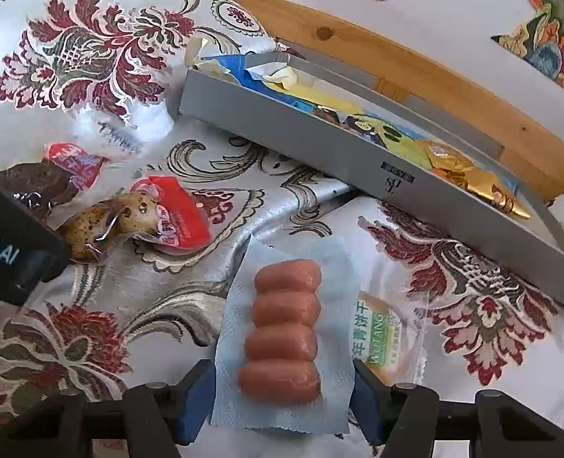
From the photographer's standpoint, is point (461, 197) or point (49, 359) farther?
point (461, 197)

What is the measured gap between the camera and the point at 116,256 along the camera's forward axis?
17.5 centimetres

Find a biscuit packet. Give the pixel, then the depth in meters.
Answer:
[384, 333], 0.165 meters

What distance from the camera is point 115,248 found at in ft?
0.577

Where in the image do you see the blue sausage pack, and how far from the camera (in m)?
(283, 333), 0.134 m

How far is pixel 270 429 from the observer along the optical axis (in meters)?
0.125

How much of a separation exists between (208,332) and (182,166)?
5.65 inches

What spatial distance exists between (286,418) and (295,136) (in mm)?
192

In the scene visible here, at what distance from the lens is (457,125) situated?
454 millimetres

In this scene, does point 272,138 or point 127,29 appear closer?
point 272,138

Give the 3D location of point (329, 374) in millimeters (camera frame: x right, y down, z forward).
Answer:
(17, 49, 126)

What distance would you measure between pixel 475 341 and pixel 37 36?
0.372 meters

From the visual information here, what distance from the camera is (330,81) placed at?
473 millimetres

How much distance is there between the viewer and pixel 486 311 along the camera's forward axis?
205 mm

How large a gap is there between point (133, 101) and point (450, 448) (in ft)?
0.982

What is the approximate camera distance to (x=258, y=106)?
0.857 ft

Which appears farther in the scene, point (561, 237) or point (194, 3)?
point (194, 3)

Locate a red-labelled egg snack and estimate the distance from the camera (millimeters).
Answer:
(151,221), 186 millimeters

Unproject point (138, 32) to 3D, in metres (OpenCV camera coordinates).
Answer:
(-0.126, -0.179, 0.301)

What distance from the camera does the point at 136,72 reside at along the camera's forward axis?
27.6cm
